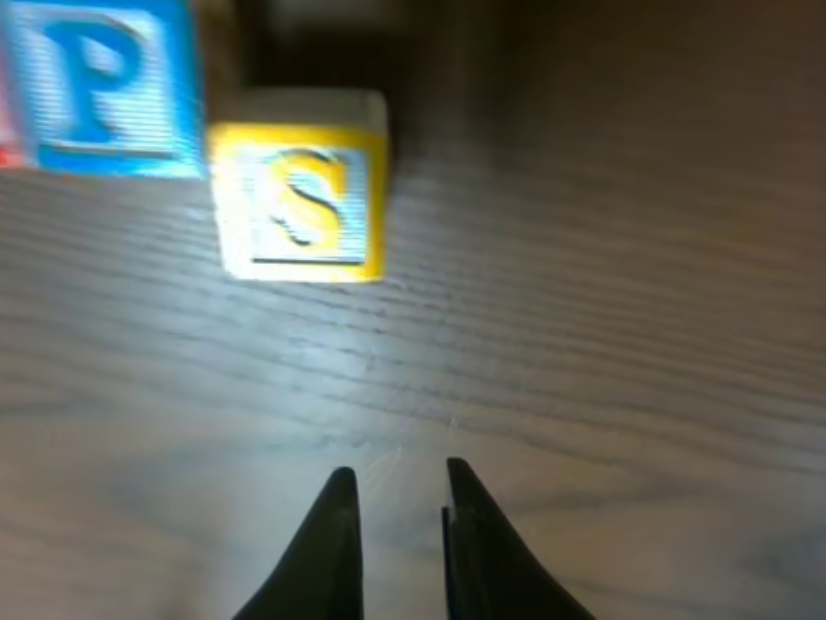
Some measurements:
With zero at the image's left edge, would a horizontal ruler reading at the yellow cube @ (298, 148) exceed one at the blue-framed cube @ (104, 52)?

Yes

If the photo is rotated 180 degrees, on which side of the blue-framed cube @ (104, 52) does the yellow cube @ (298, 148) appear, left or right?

Left

